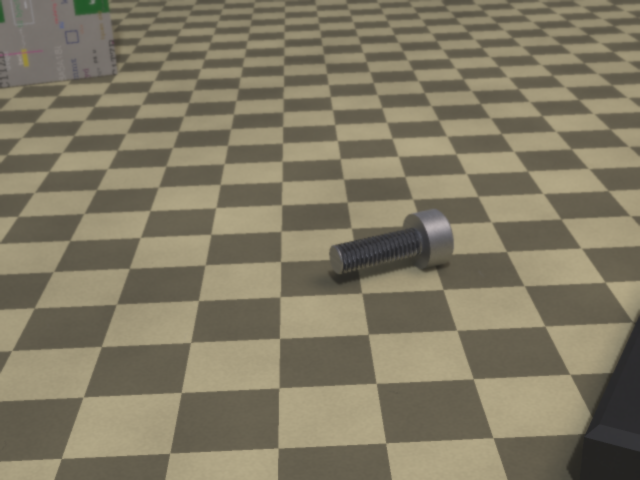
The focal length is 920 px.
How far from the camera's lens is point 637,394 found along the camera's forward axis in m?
0.167

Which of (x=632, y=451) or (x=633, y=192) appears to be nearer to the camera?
(x=632, y=451)

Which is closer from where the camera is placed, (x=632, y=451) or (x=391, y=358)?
(x=632, y=451)

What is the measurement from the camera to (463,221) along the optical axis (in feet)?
0.910

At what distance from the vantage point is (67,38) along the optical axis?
44.5 cm

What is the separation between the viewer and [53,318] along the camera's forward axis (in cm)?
23.0

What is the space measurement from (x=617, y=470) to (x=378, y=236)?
10.0cm

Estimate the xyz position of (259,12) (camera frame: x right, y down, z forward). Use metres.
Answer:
(-0.040, -0.150, 0.604)

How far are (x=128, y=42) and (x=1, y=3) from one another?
4.33 inches

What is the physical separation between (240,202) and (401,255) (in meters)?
0.074

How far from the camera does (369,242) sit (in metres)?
0.239

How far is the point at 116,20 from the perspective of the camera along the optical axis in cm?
59.6

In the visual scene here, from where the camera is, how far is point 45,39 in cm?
44.1

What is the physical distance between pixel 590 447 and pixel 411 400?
0.141ft

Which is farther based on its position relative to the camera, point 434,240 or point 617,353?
point 434,240

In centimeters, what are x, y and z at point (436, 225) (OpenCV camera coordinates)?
(3.1, -0.4, 24.2)

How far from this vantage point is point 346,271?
238mm
